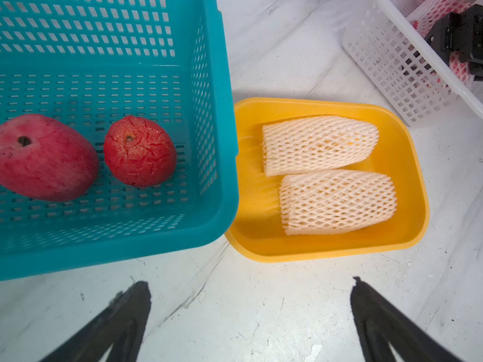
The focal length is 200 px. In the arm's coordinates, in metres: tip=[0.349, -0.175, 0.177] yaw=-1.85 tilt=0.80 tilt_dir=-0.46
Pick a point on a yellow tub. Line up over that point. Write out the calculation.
Yellow tub: pixel (255, 234)
Spot straight below the gripper: (229, 266)
Offset right in the picture ~ 0.032 m
Offset up in the picture ~ 0.035 m
Picture right, in the arm's axes = (cos(yaw), sin(yaw)) = (cos(-1.85), sin(-1.85)) = (-0.276, -0.961)
Picture up, in the arm's axes = (-sin(yaw), cos(yaw)) = (0.961, -0.276)
Move = offset right * picture right + offset up * picture up = 0.032 * (-0.276, -0.961) + 0.035 * (0.961, -0.276) = (0.025, -0.040) m
New position = tip + move = (0.349, -0.175) + (0.025, -0.040) = (0.374, -0.215) m
Distance to move = sqrt(0.025**2 + (-0.040)**2) = 0.047 m
Lined up already (within 0.02 m)? 0.047 >= 0.02, so no
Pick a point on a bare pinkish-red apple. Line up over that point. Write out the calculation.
Bare pinkish-red apple: pixel (42, 161)
Spot straight below the gripper: (229, 266)
Offset right in the picture ~ -0.165 m
Offset up in the picture ~ 0.085 m
Picture right, in the arm's axes = (cos(yaw), sin(yaw)) = (cos(-1.85), sin(-1.85)) = (-0.276, -0.961)
Picture up, in the arm's axes = (-sin(yaw), cos(yaw)) = (0.961, -0.276)
Move = offset right * picture right + offset up * picture up = -0.165 * (-0.276, -0.961) + 0.085 * (0.961, -0.276) = (0.127, 0.135) m
New position = tip + move = (0.349, -0.175) + (0.127, 0.135) = (0.476, -0.040) m
Distance to move = sqrt(0.127**2 + 0.135**2) = 0.185 m
Lined up already (within 0.02 m)? 0.185 >= 0.02, so no
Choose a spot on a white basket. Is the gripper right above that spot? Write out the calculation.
White basket: pixel (396, 58)
Spot straight below the gripper: (229, 266)
Offset right in the picture ~ 0.224 m
Offset up in the picture ~ 0.262 m
Picture right, in the arm's axes = (cos(yaw), sin(yaw)) = (cos(-1.85), sin(-1.85)) = (-0.276, -0.961)
Picture up, in the arm's axes = (-sin(yaw), cos(yaw)) = (0.961, -0.276)
Move = offset right * picture right + offset up * picture up = 0.224 * (-0.276, -0.961) + 0.262 * (0.961, -0.276) = (0.190, -0.288) m
New position = tip + move = (0.349, -0.175) + (0.190, -0.288) = (0.539, -0.463) m
Distance to move = sqrt(0.190**2 + (-0.288)**2) = 0.345 m
Lined up (within 0.02 m)? 0.345 >= 0.02, so no
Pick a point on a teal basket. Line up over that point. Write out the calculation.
Teal basket: pixel (88, 62)
Spot straight below the gripper: (229, 266)
Offset right in the picture ~ -0.189 m
Offset up in the picture ~ 0.233 m
Picture right, in the arm's axes = (cos(yaw), sin(yaw)) = (cos(-1.85), sin(-1.85)) = (-0.276, -0.961)
Picture up, in the arm's axes = (-sin(yaw), cos(yaw)) = (0.961, -0.276)
Move = offset right * picture right + offset up * picture up = -0.189 * (-0.276, -0.961) + 0.233 * (0.961, -0.276) = (0.276, 0.117) m
New position = tip + move = (0.349, -0.175) + (0.276, 0.117) = (0.625, -0.058) m
Distance to move = sqrt(0.276**2 + 0.117**2) = 0.300 m
Lined up already (within 0.02 m)? 0.300 >= 0.02, so no
